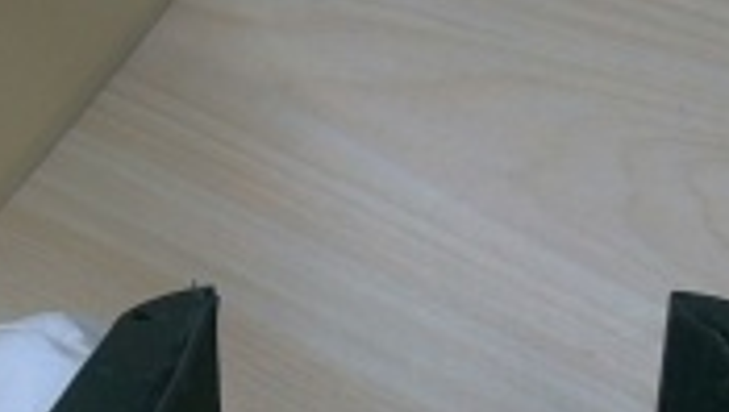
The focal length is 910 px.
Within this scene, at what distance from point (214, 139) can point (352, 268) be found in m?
0.046

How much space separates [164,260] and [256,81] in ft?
0.162

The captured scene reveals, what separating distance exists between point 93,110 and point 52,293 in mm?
48

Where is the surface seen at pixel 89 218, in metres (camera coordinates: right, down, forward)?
(-0.057, 0.003, 0.187)

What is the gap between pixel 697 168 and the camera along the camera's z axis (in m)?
0.179

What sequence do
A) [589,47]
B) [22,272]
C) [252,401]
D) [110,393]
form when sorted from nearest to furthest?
[110,393], [252,401], [22,272], [589,47]

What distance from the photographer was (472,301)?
0.166 metres

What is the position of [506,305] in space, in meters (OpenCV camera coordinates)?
(0.026, 0.018, 0.165)

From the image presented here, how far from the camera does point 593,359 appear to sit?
157 millimetres

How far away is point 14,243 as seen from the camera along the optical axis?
0.185 meters

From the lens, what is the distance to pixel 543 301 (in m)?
0.165

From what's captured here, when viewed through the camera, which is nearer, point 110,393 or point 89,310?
point 110,393

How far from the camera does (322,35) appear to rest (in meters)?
0.212

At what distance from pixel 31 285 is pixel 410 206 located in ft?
0.252

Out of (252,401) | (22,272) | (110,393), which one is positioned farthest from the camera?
(22,272)

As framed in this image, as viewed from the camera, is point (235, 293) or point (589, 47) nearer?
point (235, 293)

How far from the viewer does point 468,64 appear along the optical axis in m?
0.202

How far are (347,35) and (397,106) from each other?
0.99 inches

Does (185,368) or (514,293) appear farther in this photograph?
(514,293)

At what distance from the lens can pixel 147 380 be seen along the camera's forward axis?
7.9 centimetres

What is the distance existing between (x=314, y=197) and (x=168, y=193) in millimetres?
31

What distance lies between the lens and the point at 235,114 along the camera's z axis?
0.200 metres

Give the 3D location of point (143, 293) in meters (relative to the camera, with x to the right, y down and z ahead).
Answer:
(-0.043, 0.017, 0.175)
